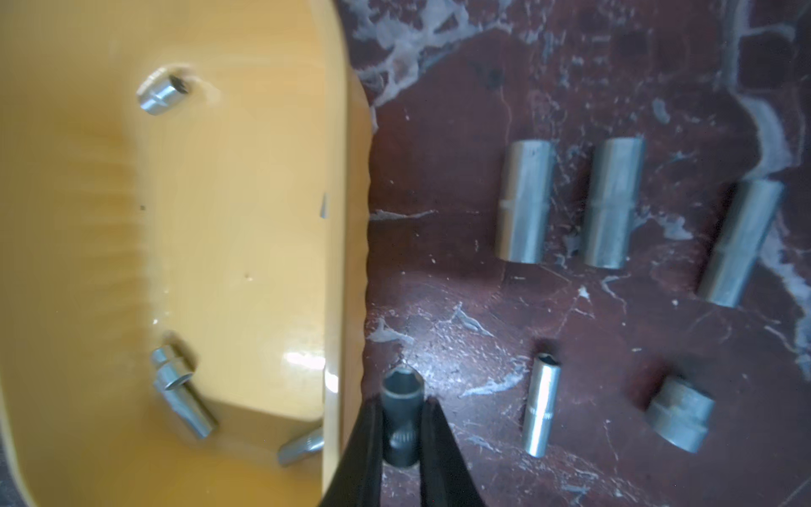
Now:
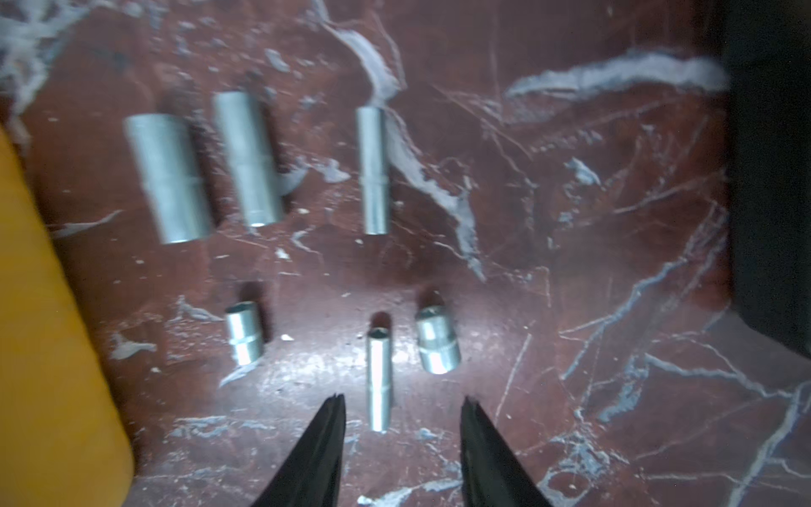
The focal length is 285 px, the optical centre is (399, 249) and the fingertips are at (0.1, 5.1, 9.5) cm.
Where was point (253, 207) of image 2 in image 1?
[605, 248]
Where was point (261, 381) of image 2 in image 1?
[506, 404]
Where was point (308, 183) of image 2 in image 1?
[643, 234]
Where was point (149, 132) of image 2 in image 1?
[539, 157]
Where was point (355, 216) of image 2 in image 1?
[682, 277]
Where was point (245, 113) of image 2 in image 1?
[637, 161]
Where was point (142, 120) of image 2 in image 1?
[535, 145]
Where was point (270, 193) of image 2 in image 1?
[623, 239]
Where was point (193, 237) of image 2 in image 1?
[530, 260]
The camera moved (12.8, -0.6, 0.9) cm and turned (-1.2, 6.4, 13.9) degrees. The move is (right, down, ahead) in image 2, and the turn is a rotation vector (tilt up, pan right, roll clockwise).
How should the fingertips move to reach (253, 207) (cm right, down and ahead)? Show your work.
In image 1: (605, 248)
Lens distortion: small
Without the rotation = (605, 248) rotated by (1.2, -6.4, -13.9) degrees = (554, 200)
Shift in x = 554 - 253 = 301 px
Pixels from centre = 554 - 399 = 155 px
Depth = (focal length * move right - pixels from centre * move ahead) / shift = (285 * 12.8 - 155 * 0.9) / 301 = (3648 - 139.5) / 301 = 3508.5 / 301 = 11.7 cm
Right of the camera = (x - centre x) * depth / focal length = (253 - 399) * 11.7 / 285 = -6.0 cm
Down from the camera = (y - centre y) * depth / focal length = (207 - 249) * 11.7 / 285 = -1.7 cm
From the fingertips = (right, down, depth) - fingertips = (-6.0, -1.7, 11.7) - (0.1, 5.1, 9.5) = (-6.1, -6.8, 2.2) cm
Would the fingertips close on that exact spot? no
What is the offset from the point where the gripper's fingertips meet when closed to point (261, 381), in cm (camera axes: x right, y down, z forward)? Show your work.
In image 1: (506, 404)
Lens distortion: small
Without the rotation = (506, 404) rotated by (1.2, -6.4, -13.9) degrees = (502, 365)
Shift in x = 502 - 261 = 241 px
Pixels from centre = 502 - 399 = 103 px
Depth = (focal length * move right - pixels from centre * move ahead) / shift = (285 * 12.8 - 103 * 0.9) / 241 = (3648 - 92.7) / 241 = 3555.3 / 241 = 14.8 cm
Right of the camera ≈ -7.1 cm
Down from the camera ≈ 6.4 cm
From the fingertips = (right, down, depth) - fingertips = (-7.1, 6.4, 14.8) - (0.1, 5.1, 9.5) = (-7.2, 1.3, 5.3) cm
Would the fingertips close on that exact spot? no
